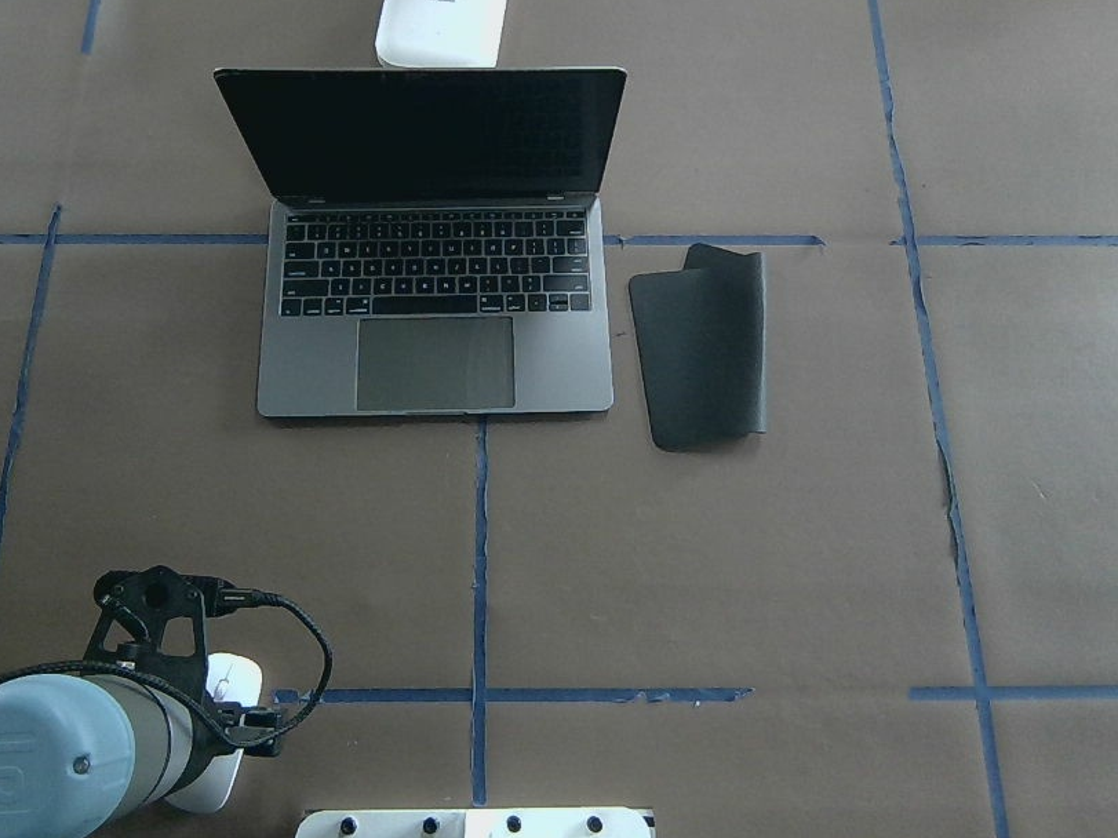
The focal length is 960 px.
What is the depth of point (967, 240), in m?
0.899
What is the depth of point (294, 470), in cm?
82.0
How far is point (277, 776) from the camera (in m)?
0.735
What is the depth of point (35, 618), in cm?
76.9
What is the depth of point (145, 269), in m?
0.889
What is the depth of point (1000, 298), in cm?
88.1
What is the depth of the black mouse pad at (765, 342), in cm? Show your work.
True span ≈ 16.8 cm
Edge pixels: (765, 252), (765, 432)
Span in the image = 432 − 252 = 180 px
Distance from the camera = focal length × true span ÷ span in the image = 960 × 16.8 ÷ 180 = 89.6 cm
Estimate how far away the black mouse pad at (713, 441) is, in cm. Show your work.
True span ≈ 9.0 cm
Edge pixels: (661, 450), (765, 432)
Span in the image = √((765 − 661)² + (450 − 432)²) = 106 px
Distance from the camera = focal length × true span ÷ span in the image = 960 × 9.0 ÷ 106 = 81.5 cm
